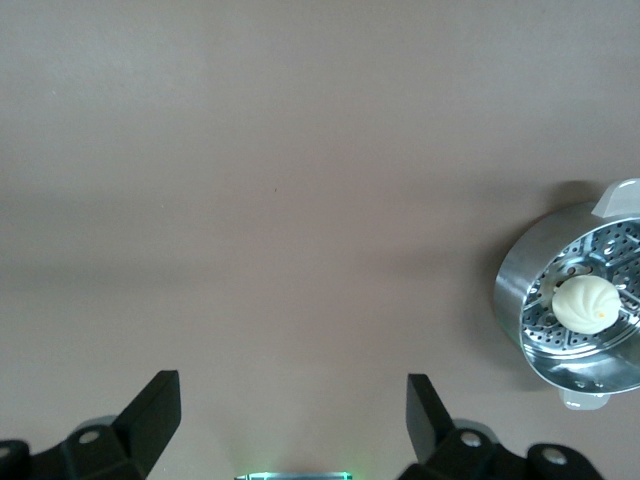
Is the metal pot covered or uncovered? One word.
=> Uncovered
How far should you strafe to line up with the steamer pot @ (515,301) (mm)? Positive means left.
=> -248
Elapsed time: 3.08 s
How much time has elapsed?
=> 3.08 s
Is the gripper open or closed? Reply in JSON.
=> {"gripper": "open"}
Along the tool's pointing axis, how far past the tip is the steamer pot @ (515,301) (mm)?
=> 299
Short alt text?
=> White swirled item in a metal steamer
